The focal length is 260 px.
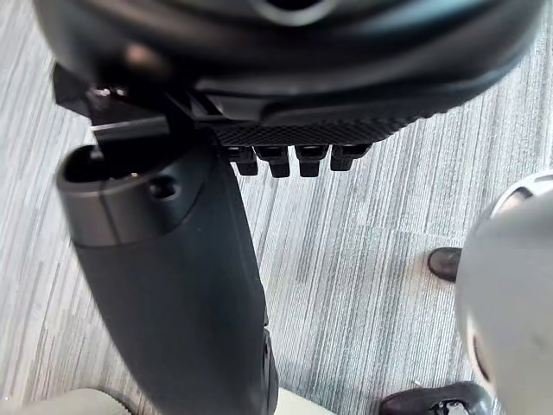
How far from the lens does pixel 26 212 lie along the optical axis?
0.847 meters

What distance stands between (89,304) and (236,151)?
873 millimetres

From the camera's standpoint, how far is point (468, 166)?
0.516 meters

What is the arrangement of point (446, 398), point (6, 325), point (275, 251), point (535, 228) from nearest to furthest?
point (535, 228) < point (446, 398) < point (275, 251) < point (6, 325)

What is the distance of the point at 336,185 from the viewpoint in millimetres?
621

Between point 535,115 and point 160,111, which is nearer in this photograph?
point 160,111

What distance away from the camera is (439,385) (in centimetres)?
49.3

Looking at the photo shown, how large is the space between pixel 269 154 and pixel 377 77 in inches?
2.57

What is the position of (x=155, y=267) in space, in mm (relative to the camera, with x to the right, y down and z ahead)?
(-23, 10, 46)

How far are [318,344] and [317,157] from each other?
0.598 metres

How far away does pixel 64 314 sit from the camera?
0.748m

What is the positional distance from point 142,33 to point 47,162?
1100 millimetres

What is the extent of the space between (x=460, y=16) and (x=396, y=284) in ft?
1.904

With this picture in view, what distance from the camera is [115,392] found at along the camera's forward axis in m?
0.673

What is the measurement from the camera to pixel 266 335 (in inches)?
3.16

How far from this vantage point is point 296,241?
64.9 cm

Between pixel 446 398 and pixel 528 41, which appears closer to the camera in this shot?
pixel 528 41

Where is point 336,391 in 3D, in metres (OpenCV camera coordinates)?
(0.121, 0.394, 0.570)

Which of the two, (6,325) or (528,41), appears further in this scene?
(6,325)

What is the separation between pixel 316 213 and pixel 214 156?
0.589 meters

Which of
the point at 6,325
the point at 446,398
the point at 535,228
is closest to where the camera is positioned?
the point at 535,228

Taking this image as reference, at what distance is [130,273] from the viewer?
45mm

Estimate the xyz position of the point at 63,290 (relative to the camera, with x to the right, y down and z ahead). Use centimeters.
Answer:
(-63.9, 23.2, 75.7)
